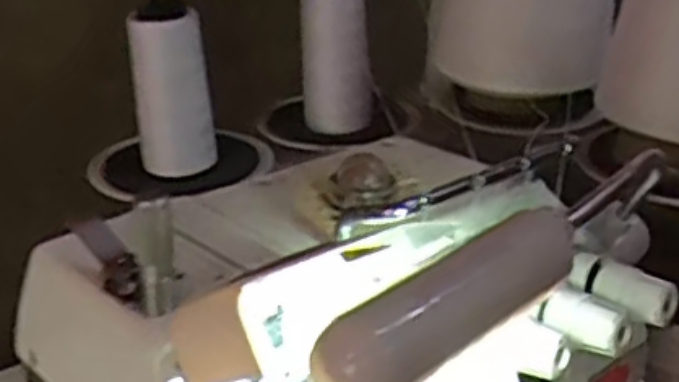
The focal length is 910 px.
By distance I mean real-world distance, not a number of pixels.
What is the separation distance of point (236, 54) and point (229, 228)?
20.79 inches

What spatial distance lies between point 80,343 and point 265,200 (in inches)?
3.50

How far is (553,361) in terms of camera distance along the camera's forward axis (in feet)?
0.959

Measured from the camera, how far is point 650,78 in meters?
0.606

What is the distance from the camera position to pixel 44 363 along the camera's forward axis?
0.331m

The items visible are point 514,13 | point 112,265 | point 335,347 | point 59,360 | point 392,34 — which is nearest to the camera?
point 335,347

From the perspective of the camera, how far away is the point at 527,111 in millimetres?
580

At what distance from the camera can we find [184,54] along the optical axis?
1.895 feet

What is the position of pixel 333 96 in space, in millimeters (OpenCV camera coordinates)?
(-4, -71, 681)

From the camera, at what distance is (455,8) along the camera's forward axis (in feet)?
2.477

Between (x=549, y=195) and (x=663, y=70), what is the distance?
0.239 m

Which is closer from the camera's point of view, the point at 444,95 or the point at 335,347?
the point at 335,347

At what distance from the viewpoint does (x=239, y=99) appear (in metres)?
0.869

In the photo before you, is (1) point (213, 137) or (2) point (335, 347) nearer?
(2) point (335, 347)

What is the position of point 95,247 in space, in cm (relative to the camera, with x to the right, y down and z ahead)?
(-7.8, 1.8, 28.8)

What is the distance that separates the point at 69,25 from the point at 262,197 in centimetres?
37.4

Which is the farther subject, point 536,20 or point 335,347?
point 536,20

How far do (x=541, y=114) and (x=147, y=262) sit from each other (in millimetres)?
368

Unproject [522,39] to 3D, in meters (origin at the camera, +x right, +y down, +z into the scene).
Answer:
(0.138, -0.114, 0.693)

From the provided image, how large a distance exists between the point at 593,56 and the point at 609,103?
9.3 centimetres

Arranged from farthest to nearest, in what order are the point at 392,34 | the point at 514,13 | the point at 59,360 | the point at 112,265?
the point at 392,34 → the point at 514,13 → the point at 59,360 → the point at 112,265

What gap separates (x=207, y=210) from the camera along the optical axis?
0.337 metres

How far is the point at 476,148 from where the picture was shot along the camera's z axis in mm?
647
